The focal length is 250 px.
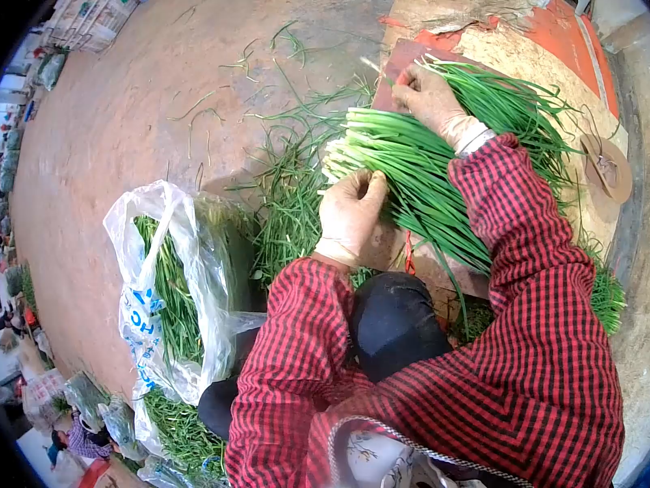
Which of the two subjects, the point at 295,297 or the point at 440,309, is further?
the point at 440,309

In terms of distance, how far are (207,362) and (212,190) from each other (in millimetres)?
565

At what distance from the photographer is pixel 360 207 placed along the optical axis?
288mm

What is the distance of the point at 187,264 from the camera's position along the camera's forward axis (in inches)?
18.68

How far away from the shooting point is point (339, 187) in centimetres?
29.8

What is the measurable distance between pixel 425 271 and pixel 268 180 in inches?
21.94

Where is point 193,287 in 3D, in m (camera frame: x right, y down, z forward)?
(-0.283, 0.091, 0.478)

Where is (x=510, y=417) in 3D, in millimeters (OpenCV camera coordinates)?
(142, 139, 119)

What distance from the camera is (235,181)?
77.3 cm

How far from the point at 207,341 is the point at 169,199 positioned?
303mm

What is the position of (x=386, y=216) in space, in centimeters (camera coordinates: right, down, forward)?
(9.9, -4.5, 39.3)

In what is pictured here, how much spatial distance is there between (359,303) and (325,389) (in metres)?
0.12

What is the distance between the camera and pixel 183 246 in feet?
1.54

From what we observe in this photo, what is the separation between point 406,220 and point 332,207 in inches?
5.17

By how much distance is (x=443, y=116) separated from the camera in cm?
24.2

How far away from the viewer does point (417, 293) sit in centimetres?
31.3

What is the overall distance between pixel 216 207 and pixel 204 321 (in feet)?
0.86

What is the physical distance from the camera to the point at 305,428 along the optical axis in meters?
0.21

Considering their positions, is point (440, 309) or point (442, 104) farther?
point (440, 309)

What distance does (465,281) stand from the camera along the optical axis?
377mm
